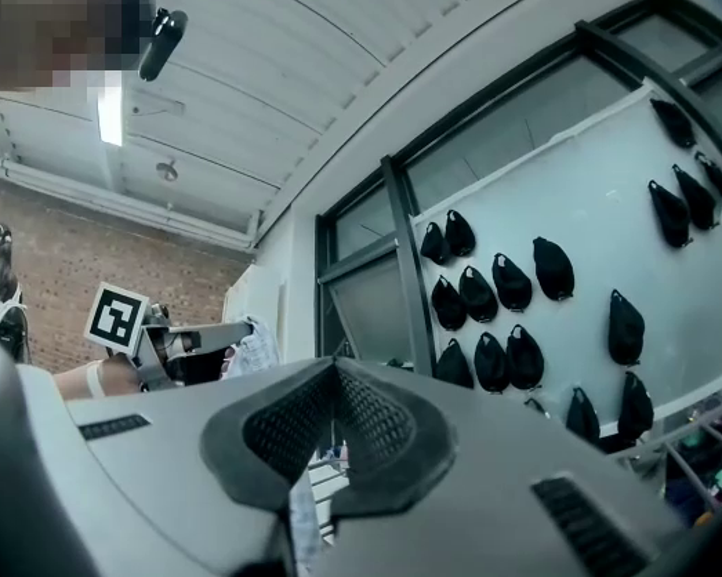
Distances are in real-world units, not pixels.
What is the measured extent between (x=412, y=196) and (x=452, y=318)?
0.901 m

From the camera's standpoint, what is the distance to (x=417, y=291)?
3.560 feet

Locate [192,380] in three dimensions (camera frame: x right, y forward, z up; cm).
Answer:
(-20.8, 21.2, -12.5)

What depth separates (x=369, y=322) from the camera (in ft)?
5.291

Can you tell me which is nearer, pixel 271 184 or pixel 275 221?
pixel 271 184

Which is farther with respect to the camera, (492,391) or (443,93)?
(443,93)

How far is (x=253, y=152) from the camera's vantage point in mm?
1488

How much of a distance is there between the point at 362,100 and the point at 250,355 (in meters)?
1.683

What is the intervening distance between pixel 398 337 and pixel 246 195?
213.4cm

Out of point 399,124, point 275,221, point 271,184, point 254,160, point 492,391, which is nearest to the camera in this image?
point 492,391

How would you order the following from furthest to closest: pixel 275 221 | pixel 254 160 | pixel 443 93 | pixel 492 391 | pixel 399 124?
pixel 275 221, pixel 254 160, pixel 399 124, pixel 443 93, pixel 492 391

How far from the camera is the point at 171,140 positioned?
1.116 metres

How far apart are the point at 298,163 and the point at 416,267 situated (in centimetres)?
149.9

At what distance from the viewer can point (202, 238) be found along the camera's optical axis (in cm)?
201.7

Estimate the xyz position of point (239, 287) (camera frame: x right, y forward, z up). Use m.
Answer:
(-1.077, 1.691, -0.018)

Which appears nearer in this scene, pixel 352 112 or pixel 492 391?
pixel 492 391

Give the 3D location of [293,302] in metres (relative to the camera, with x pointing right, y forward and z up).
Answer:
(-0.535, 1.620, -0.123)

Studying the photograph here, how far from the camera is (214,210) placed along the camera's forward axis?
82.63 inches

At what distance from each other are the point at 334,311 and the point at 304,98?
1.724m

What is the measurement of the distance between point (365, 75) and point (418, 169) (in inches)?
31.20

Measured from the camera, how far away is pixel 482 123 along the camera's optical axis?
1036mm

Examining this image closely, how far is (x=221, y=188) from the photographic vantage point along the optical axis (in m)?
1.821

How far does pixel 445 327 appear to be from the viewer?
1.055m
